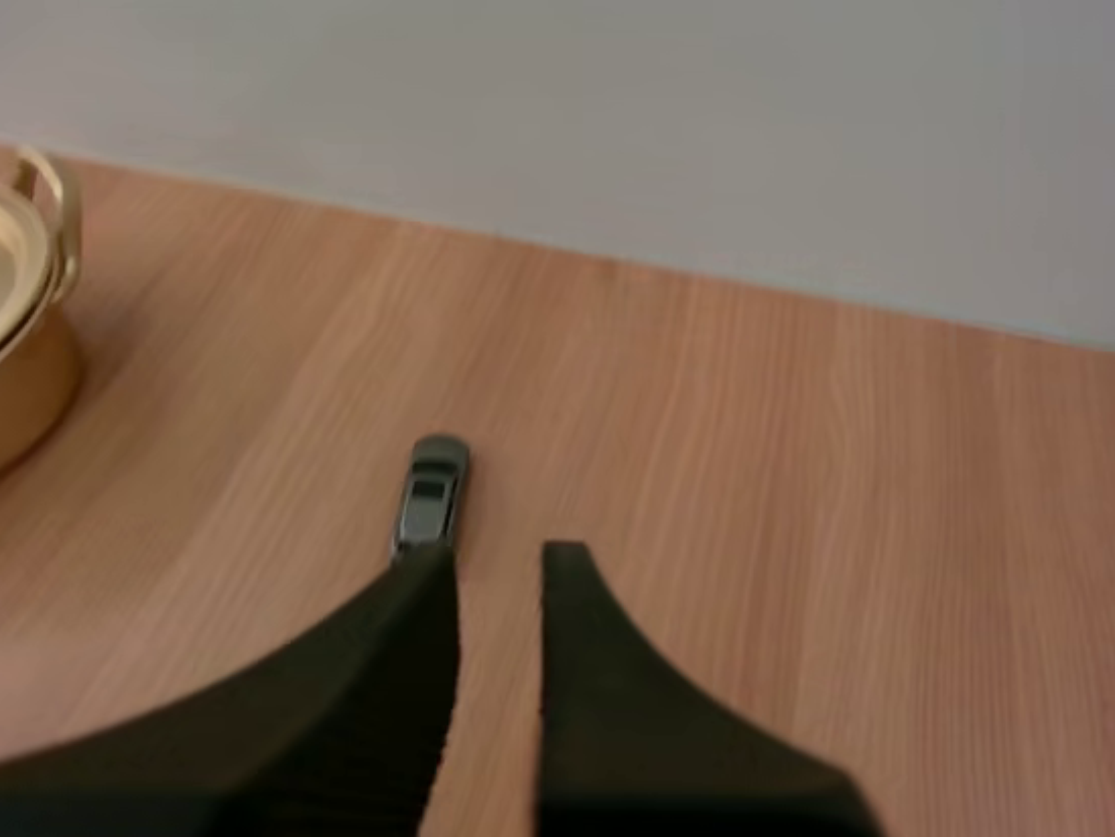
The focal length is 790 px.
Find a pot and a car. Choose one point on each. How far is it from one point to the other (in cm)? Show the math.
Pot: pixel (7, 240), depth ≈ 36.9 cm
Car: pixel (441, 458), depth ≈ 35.9 cm
Difference across the image ≈ 23.2 cm
Depth difference = 36.9 - 35.9 = 1.0 cm
Total distance = √(difference across the image² + depth difference²) = √(23.2² + 1.0²) = 23.2 cm
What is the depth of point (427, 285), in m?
0.455
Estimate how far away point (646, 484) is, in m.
0.371
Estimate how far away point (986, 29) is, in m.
0.319
